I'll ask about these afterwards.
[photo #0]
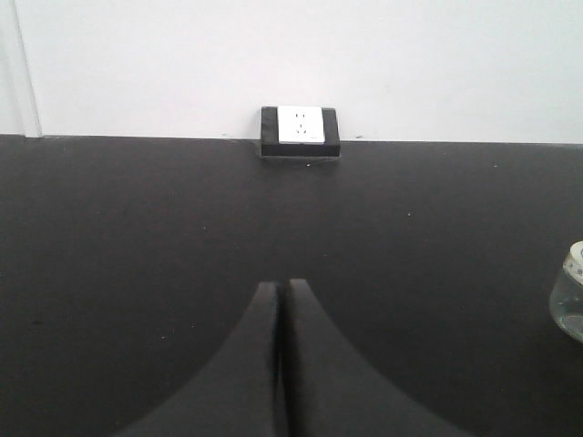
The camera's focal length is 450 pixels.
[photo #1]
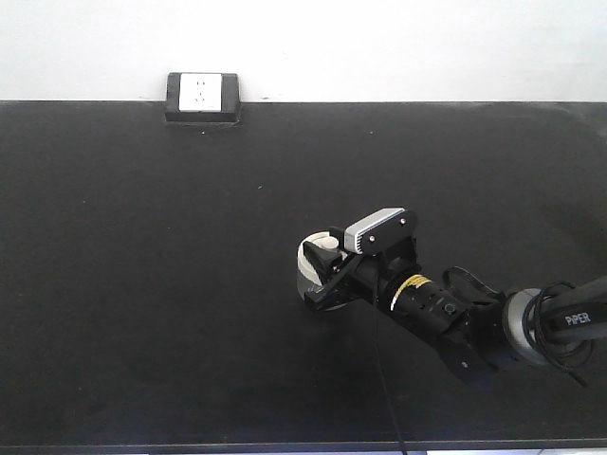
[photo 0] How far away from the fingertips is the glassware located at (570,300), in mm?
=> ~416 millimeters
